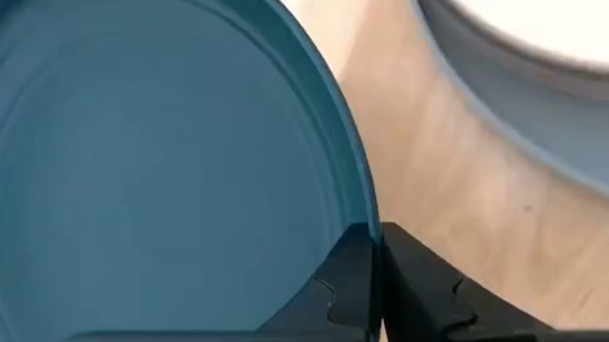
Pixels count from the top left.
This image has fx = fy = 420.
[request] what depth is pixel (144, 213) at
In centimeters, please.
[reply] 14.3 centimeters
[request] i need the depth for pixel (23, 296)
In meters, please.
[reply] 0.158 meters
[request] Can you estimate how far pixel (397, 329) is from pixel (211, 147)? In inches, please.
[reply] 3.2 inches
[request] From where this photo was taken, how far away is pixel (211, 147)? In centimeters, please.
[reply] 13.3 centimeters
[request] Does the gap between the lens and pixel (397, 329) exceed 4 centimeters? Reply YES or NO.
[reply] YES
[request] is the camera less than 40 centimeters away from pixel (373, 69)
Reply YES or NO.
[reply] YES
